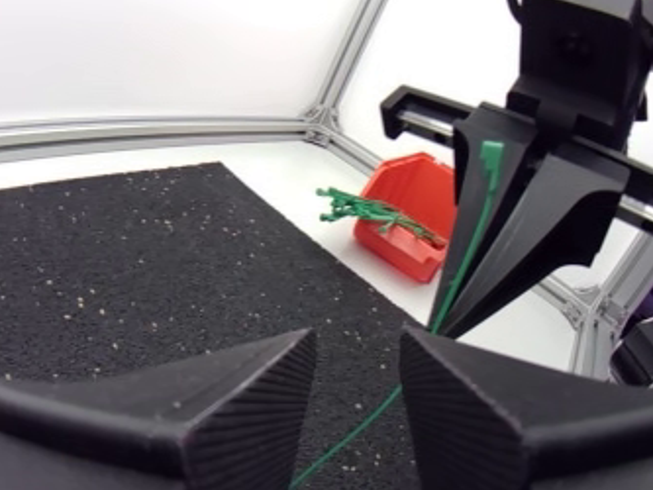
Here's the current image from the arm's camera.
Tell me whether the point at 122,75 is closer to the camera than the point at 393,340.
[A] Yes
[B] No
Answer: B
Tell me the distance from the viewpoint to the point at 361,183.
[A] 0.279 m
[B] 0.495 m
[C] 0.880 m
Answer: C
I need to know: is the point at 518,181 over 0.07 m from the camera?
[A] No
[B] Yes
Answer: B
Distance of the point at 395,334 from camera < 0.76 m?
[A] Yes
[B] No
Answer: A
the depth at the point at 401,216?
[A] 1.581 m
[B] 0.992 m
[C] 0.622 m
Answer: C
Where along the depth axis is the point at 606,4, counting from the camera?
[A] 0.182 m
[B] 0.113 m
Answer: B
